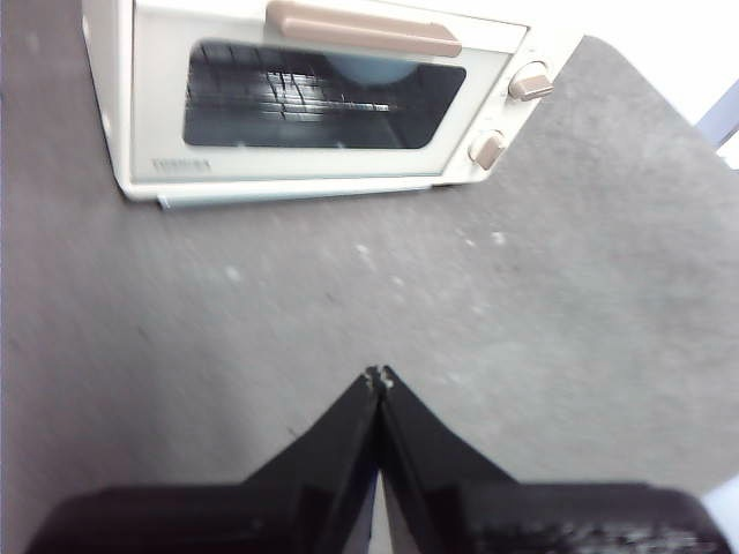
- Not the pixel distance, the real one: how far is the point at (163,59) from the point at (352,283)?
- 8.8 inches
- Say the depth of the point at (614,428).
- 18.3 inches
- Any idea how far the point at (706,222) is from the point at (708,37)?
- 30.1 inches
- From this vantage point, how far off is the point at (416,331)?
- 17.9 inches
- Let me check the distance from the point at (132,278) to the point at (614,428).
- 16.5 inches
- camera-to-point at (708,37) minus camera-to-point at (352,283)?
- 31.1 inches
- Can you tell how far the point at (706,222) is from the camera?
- 30.0 inches
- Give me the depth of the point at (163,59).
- 12.9 inches
